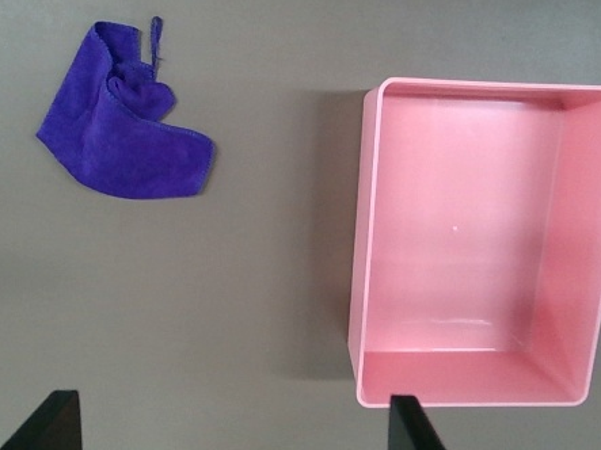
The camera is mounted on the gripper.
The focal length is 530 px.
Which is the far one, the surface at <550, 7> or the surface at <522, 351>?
surface at <522, 351>
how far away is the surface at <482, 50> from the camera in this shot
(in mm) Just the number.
563
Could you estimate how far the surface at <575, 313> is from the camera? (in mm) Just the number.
575
